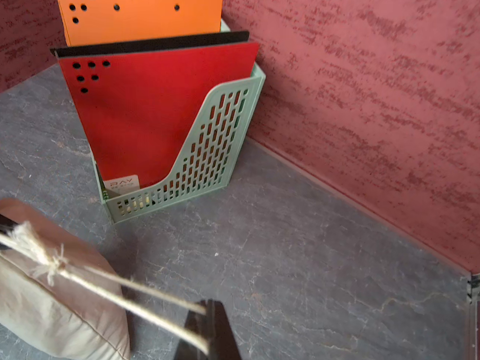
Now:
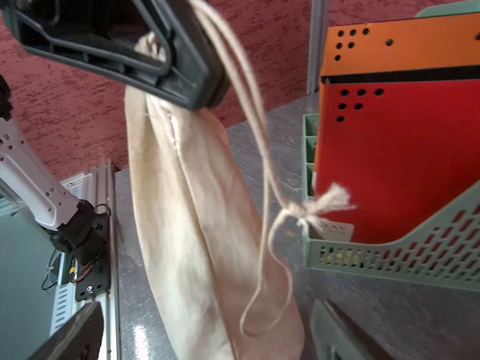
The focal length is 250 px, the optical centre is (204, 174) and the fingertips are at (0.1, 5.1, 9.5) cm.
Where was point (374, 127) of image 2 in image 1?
[115, 94]
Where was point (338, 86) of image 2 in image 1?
[68, 60]
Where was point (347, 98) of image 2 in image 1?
[81, 70]
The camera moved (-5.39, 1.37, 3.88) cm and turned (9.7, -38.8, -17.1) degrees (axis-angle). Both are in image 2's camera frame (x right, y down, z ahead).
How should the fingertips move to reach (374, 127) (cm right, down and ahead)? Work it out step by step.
In image 1: (115, 94)
Lens distortion: small
Without the rotation = (115, 94) rotated by (-9.7, 38.8, 17.1) degrees = (310, 142)
Disparity in x = 310 - 374 = -64 px
Pixels from centre = 310 - 204 = 106 px
Depth = (focal length * move right - pixels from centre * move ahead) / disparity = (250 * (-5.39) - 106 * 3.88) / (-64) = (-1347.5 - 411.28) / (-64) = -1758.78 / (-64) = 27.5 cm
Right of the camera ≈ 18.8 cm
Down from the camera ≈ -4.8 cm
From the fingertips = (right, down, depth) - fingertips = (18.8, -4.8, 27.5) - (0.1, 5.1, 9.5) = (18.7, -9.9, 18.0) cm
Between the fingers? no
